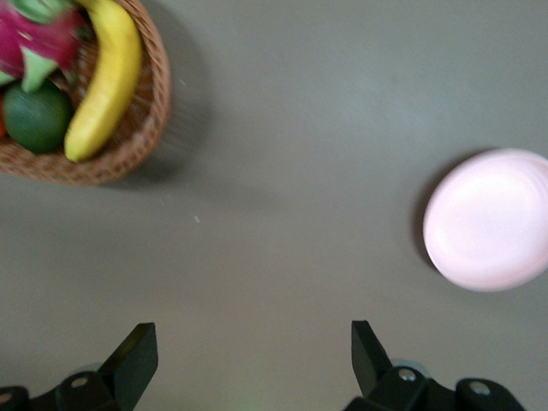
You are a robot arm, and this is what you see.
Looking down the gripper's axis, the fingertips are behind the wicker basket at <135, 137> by 24.5 cm.
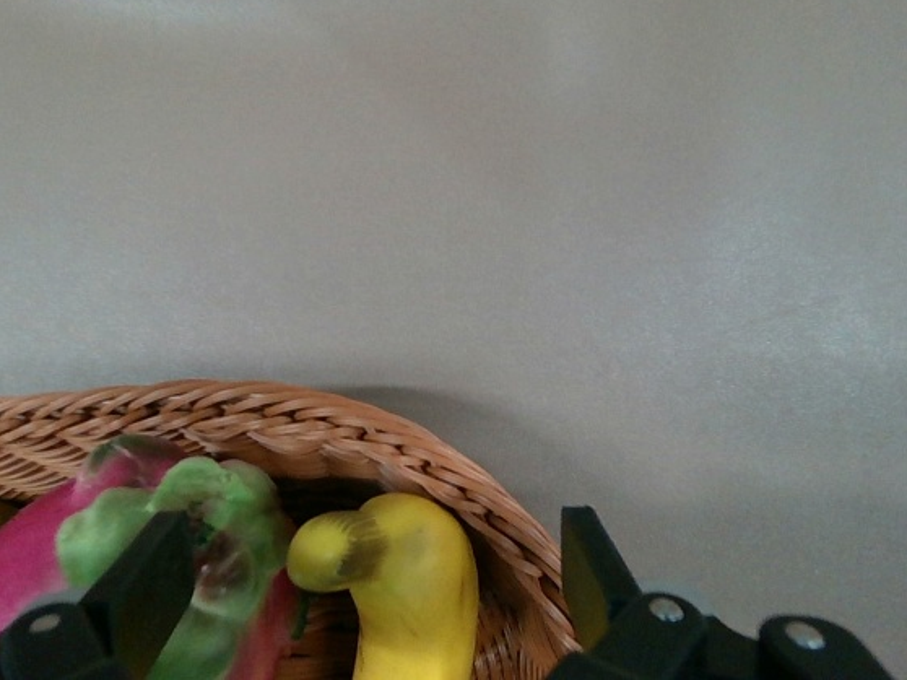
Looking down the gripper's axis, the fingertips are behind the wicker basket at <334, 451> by 3.9 cm.
